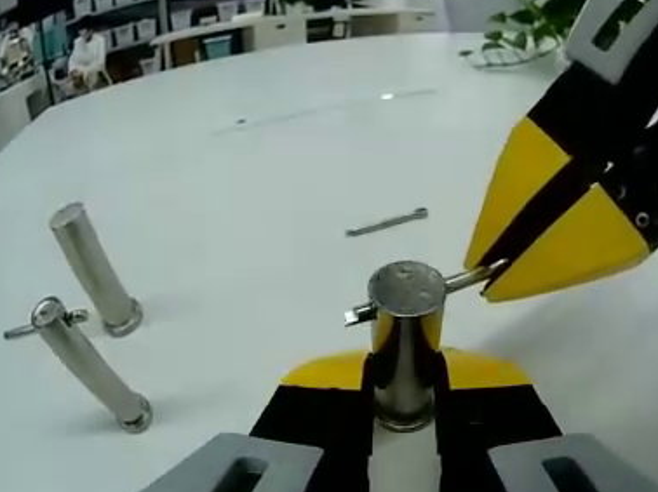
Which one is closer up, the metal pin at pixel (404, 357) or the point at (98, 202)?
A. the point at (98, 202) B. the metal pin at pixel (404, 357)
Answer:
B
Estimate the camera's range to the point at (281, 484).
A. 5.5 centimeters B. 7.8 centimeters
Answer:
A
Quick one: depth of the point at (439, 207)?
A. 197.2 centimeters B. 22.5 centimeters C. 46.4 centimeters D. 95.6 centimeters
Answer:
B
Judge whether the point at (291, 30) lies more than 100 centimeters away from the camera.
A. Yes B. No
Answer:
A
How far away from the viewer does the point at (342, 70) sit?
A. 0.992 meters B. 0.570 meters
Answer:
B
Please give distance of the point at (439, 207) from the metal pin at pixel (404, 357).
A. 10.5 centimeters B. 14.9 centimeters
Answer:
B
